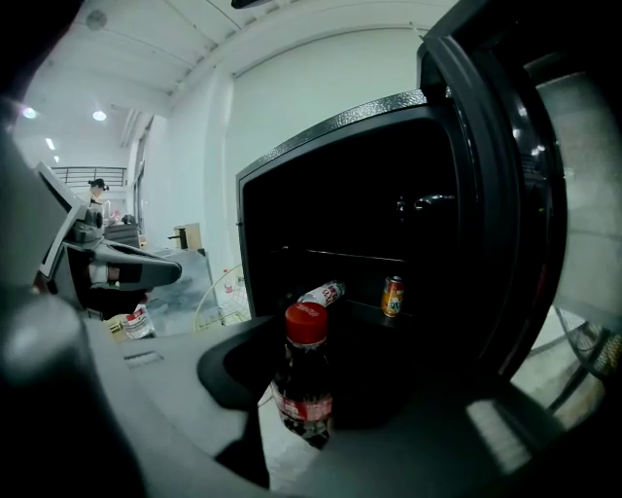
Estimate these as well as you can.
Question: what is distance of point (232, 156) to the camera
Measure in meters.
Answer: About 1.054 m

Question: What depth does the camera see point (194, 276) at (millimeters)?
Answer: About 867 mm

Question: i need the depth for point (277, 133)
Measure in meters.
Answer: About 0.867 m

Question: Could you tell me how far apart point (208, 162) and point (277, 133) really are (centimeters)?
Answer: About 60.6 cm

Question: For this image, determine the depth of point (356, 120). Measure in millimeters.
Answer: About 115 mm

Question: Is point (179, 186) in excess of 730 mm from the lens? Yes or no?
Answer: Yes

